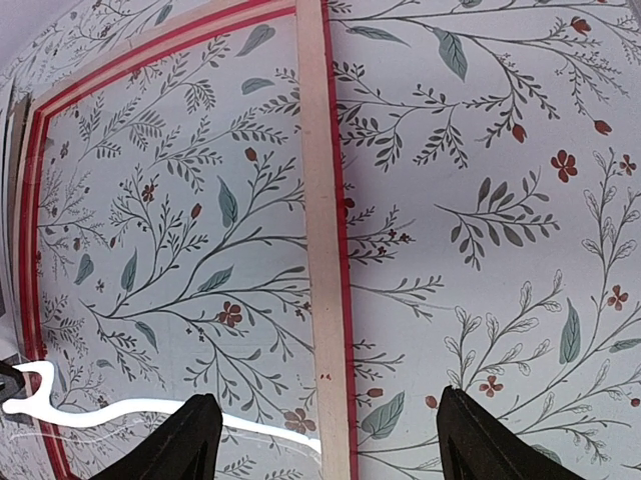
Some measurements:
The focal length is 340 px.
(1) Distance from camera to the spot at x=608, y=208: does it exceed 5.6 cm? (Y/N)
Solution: Y
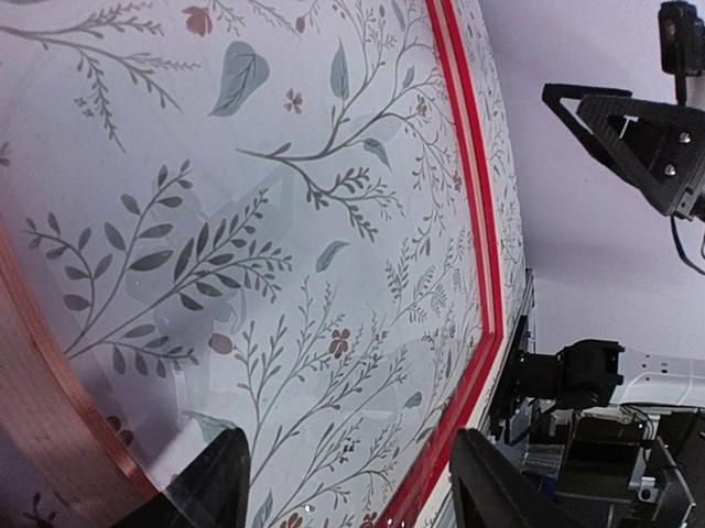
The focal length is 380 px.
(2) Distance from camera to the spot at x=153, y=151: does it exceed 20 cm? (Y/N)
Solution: N
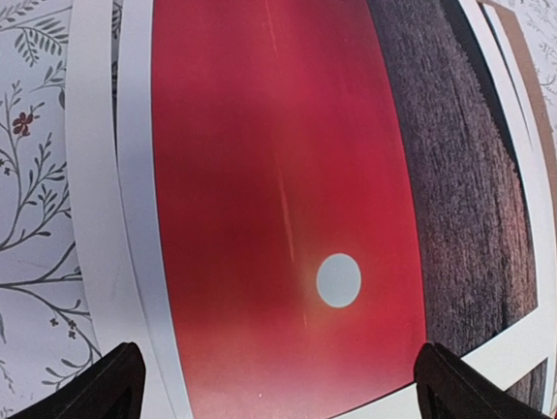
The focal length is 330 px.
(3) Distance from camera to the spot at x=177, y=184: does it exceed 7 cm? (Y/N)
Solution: Y
